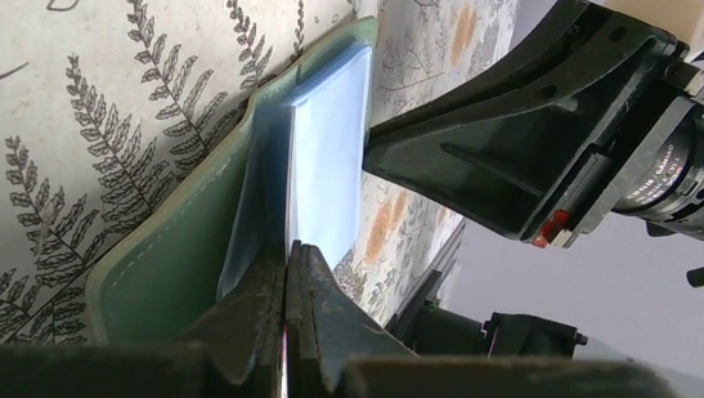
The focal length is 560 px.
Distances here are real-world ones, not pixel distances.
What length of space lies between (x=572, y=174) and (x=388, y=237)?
15.6 cm

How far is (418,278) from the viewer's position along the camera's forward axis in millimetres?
570

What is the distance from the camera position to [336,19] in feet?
0.642

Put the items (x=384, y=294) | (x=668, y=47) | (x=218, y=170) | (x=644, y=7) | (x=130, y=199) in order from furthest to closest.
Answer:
(x=384, y=294), (x=644, y=7), (x=668, y=47), (x=218, y=170), (x=130, y=199)

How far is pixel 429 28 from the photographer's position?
0.324m

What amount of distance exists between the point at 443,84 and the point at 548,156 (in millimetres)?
175

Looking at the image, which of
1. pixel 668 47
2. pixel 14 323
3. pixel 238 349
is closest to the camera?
pixel 238 349

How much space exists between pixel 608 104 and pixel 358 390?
228 mm

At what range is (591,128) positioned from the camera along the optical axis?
0.768 ft

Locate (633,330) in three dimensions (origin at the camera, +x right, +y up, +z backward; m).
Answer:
(0.383, -0.179, -0.798)

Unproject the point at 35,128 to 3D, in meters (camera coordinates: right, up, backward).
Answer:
(-0.054, 0.012, -0.089)

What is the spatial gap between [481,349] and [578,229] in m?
0.310

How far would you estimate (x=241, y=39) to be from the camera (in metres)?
0.141

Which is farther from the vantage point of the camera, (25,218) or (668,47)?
(668,47)

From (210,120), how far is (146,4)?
38 mm

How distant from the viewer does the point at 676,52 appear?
0.230 meters

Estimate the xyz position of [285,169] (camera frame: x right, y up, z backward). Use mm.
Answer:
(-20, 9, -160)

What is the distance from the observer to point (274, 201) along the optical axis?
161 mm

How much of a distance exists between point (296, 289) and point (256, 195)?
58 mm

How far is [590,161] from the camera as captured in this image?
0.239m

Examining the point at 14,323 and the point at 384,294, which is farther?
the point at 384,294

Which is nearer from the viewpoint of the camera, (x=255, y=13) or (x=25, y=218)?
(x=25, y=218)

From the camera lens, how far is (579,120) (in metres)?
0.237
